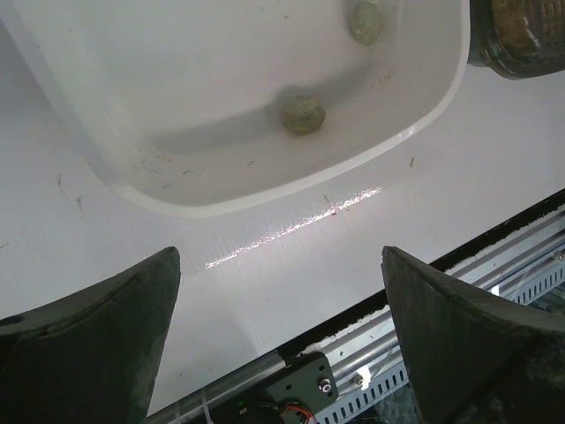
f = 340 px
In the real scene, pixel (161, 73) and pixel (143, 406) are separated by 22.1 centimetres, point to point.
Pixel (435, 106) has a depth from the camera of 25.6 centimetres.
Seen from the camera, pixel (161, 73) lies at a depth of 25.1 centimetres.
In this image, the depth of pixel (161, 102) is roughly 25.5 centimetres.
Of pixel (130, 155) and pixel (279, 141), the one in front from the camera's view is pixel (130, 155).
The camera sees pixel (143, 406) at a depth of 11.0 centimetres.
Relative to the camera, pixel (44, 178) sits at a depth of 24.0 centimetres.
